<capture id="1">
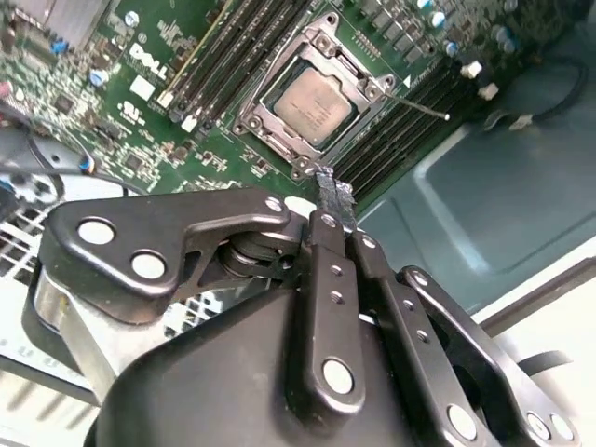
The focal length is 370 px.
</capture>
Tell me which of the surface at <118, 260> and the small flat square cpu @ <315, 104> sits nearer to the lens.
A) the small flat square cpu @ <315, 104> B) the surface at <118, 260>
B
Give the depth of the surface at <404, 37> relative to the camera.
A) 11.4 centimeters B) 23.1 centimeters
B
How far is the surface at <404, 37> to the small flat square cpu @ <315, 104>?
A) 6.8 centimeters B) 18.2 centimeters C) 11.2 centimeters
A
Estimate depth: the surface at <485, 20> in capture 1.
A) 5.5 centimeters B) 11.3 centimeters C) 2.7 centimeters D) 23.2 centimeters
D
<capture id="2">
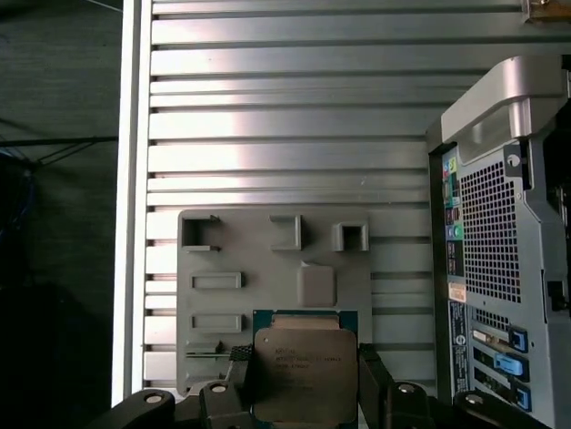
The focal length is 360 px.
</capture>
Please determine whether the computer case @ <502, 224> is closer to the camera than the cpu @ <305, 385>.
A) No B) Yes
A
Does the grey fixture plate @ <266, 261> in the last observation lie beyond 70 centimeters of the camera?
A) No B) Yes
A
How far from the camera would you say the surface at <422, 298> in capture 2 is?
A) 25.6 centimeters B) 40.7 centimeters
B
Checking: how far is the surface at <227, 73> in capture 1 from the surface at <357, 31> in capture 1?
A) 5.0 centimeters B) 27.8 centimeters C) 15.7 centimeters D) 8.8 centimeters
D
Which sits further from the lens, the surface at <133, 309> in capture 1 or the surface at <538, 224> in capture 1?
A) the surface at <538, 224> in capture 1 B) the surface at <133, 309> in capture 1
A
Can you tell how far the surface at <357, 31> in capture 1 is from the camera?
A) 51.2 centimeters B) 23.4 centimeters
B
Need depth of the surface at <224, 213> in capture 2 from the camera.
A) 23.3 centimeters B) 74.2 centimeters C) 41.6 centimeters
C
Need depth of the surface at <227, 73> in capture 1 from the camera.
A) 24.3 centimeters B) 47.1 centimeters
A
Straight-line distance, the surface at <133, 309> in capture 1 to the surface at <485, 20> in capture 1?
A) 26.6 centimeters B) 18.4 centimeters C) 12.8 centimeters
A
